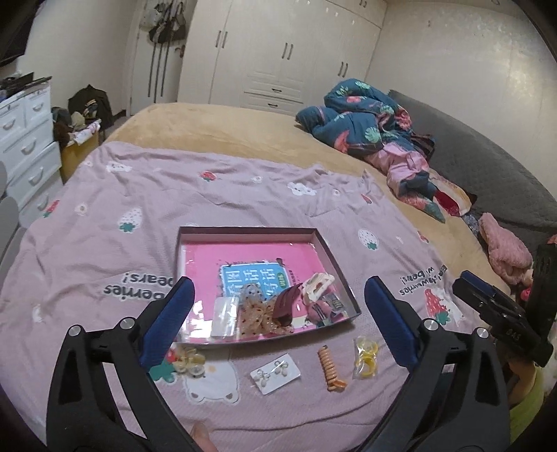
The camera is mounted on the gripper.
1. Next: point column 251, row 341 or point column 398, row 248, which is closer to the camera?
point column 251, row 341
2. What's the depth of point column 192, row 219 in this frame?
about 17in
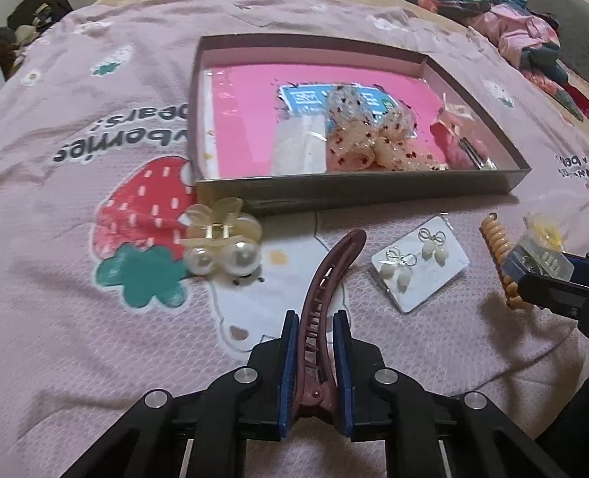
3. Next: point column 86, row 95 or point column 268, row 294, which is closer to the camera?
point column 268, row 294
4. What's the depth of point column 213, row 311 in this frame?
about 6in
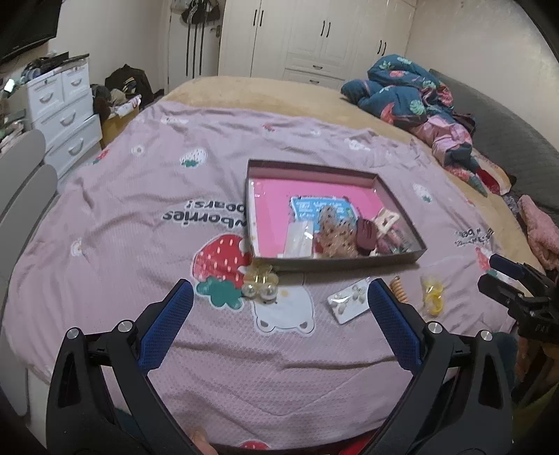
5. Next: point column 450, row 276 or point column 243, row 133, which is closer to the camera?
point column 450, row 276
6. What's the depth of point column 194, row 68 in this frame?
about 93in
